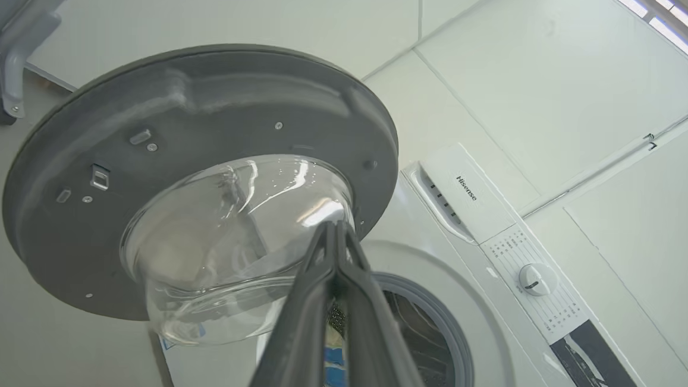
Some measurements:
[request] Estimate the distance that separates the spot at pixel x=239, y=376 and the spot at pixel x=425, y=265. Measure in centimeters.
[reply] ~41.9 centimeters
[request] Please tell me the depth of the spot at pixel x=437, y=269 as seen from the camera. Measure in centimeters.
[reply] ~53.1 centimeters
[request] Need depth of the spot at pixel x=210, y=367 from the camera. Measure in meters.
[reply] ~0.577 meters
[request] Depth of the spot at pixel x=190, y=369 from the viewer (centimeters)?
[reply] ~58.4 centimeters
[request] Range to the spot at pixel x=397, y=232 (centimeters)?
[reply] ~54.7 centimeters
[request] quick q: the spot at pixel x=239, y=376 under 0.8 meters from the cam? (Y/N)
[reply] Y
